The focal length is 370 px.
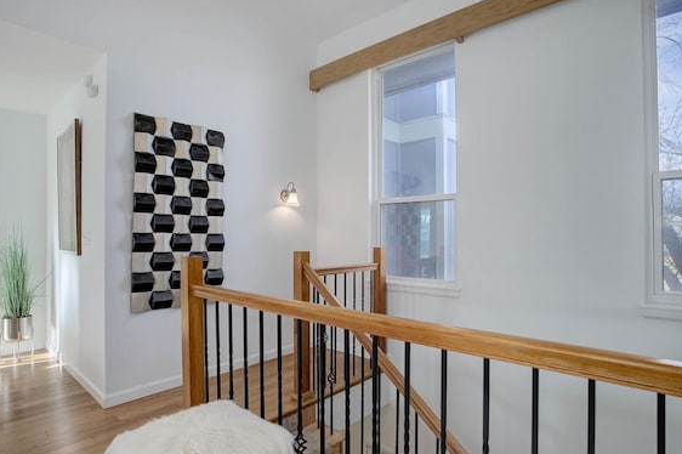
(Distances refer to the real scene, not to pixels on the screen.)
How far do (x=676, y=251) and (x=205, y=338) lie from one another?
106 inches

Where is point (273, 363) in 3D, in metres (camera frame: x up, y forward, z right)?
(-1.24, 3.37, -0.61)

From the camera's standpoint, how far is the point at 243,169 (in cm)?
340

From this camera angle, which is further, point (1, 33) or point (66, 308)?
point (66, 308)

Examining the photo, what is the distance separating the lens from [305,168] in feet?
12.9

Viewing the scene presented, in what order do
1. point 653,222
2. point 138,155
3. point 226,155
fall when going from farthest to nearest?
point 226,155, point 138,155, point 653,222

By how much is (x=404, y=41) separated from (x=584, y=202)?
1.98 metres

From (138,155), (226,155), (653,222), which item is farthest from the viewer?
(226,155)

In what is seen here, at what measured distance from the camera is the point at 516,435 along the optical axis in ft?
8.53

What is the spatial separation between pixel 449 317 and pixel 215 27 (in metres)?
3.11

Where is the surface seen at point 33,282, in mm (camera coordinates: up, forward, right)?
(-552, 3745, -3056)

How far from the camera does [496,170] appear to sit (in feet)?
9.18

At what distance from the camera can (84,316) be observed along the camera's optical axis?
9.38 ft

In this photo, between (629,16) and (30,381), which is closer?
(629,16)

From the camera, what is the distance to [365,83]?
3629 mm

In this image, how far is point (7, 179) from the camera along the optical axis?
3623 mm

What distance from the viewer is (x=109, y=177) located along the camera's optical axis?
2610 mm

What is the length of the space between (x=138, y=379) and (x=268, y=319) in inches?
46.1

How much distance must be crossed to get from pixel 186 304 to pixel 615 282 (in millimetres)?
2499

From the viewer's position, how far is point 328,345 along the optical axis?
12.4 feet

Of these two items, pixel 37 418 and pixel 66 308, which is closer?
pixel 37 418

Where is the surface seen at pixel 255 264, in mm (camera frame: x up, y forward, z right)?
(-345, 3464, -790)

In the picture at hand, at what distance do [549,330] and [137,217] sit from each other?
2983 mm
